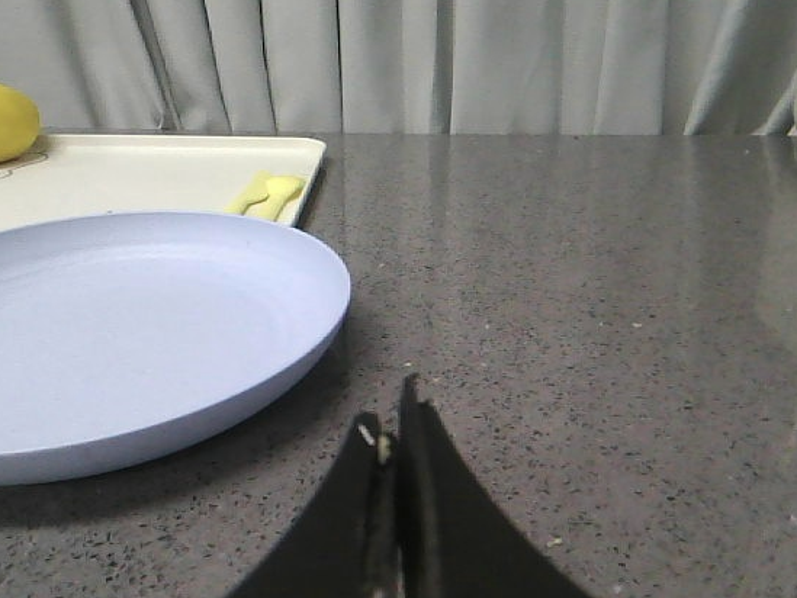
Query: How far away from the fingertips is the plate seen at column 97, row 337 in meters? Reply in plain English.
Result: approx 0.268 meters
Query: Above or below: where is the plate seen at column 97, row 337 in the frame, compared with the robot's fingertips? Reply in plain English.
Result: In the frame, the plate seen at column 97, row 337 is above the robot's fingertips.
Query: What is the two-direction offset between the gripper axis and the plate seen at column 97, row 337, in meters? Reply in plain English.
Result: Move 0.141 meters left and 0.081 meters down.
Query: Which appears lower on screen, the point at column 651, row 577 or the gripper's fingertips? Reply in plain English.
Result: The point at column 651, row 577 is lower in the image.
